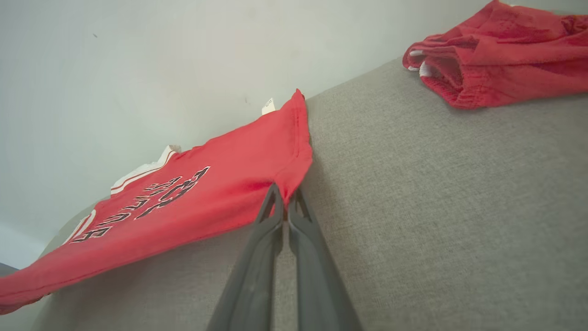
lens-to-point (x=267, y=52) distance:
0.46 m
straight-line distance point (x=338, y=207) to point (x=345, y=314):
0.14 m
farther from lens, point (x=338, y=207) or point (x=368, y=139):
point (x=368, y=139)
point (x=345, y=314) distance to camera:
0.05 m
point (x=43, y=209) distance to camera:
0.76 m
